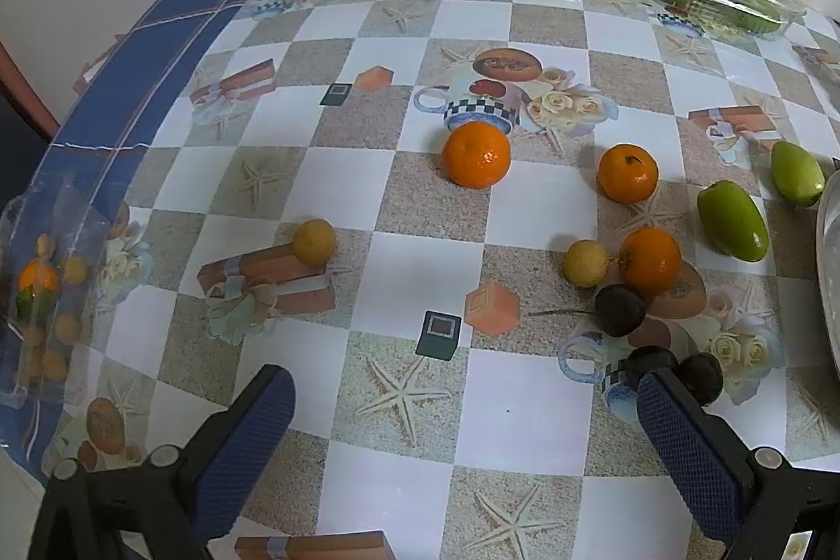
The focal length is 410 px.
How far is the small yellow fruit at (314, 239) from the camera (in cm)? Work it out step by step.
Actual size ≈ 2.6 cm
Edges: (314, 219), (314, 265)
Size in pixels = 265 - 219 = 46 px
Depth = focal length * actual size / size in pixels = 410 * 2.6 / 46 = 23.2 cm
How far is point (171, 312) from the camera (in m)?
0.225
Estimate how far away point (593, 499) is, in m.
0.173
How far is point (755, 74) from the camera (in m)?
0.294
